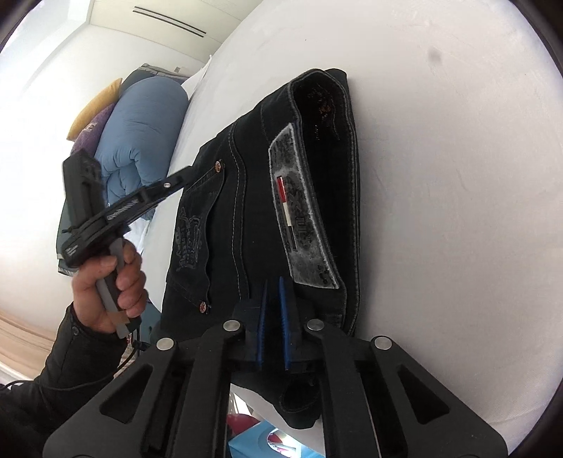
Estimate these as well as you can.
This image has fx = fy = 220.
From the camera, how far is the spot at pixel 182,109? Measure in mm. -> About 1052 millimeters.
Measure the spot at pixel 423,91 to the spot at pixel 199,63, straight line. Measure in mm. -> About 3410 millimeters.
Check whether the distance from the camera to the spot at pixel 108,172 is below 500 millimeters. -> No.
